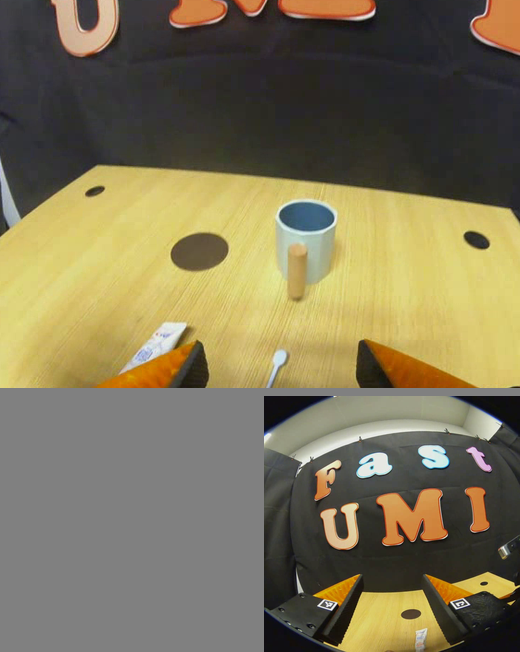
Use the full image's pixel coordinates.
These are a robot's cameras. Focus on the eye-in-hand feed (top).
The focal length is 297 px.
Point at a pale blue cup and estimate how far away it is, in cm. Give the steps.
Location: (306, 239)
Endpoints: (277, 236), (333, 244)
Size in the image = √((333 − 277)² + (244 − 236)²) = 57 px
Actual size ≈ 6.7 cm
Depth = focal length × actual size ÷ size in the image = 297 × 6.7 ÷ 57 = 34.9 cm
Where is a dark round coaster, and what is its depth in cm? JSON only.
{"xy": [199, 250], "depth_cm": 43.4}
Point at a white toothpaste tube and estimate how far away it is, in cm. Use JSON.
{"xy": [155, 346], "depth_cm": 26.2}
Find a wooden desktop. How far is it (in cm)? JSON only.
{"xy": [442, 307], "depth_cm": 32.7}
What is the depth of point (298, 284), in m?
0.330
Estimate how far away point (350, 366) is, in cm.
26.7
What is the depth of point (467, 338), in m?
0.279
